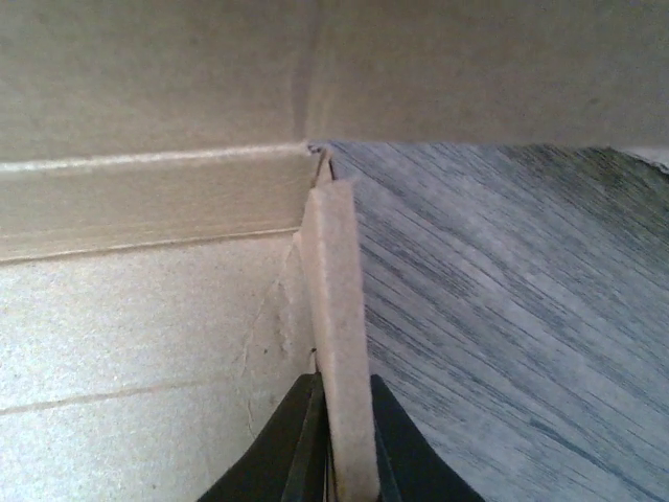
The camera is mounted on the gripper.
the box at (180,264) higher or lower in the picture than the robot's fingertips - Higher
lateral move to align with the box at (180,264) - Left: 41 millimeters
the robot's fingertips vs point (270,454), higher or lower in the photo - Higher
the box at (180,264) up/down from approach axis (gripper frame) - Up: 24 millimeters
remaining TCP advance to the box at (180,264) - 21 millimeters
